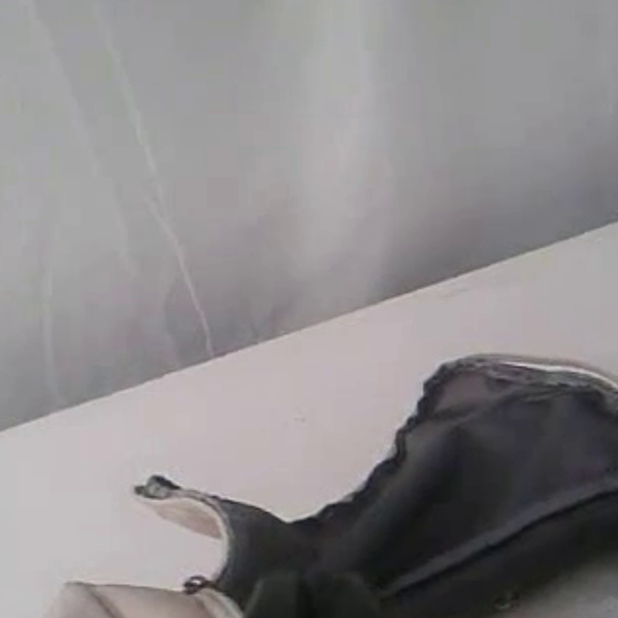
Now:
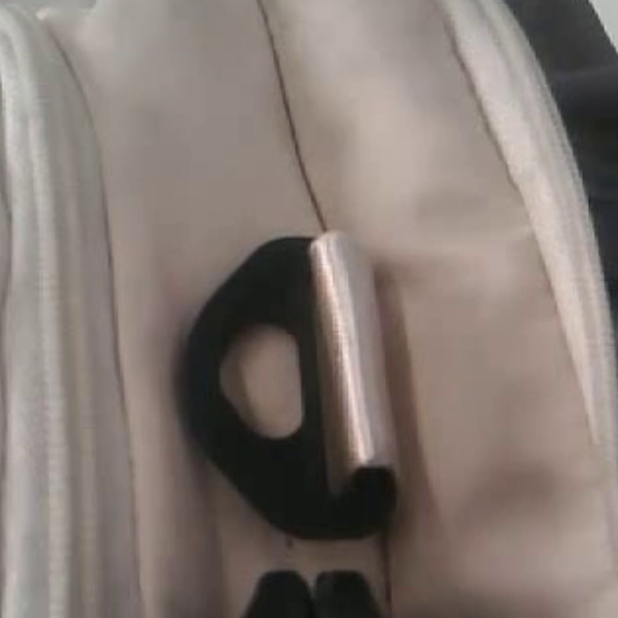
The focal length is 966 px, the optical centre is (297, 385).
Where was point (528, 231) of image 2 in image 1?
out of view
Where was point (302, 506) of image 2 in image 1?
out of view
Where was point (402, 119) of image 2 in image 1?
out of view
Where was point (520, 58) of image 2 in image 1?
out of view
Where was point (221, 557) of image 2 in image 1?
out of view
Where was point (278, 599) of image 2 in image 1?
on the gripper
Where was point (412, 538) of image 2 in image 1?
out of view
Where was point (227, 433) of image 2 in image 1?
out of view
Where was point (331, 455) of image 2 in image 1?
out of view
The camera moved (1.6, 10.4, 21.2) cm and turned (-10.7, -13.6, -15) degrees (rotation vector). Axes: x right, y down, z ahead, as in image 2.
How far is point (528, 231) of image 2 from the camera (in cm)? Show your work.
In image 1: out of view, so can't triangulate
Depth: about 16.5 cm
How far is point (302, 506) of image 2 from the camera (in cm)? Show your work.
In image 1: out of view, so can't triangulate
Depth: about 13.8 cm
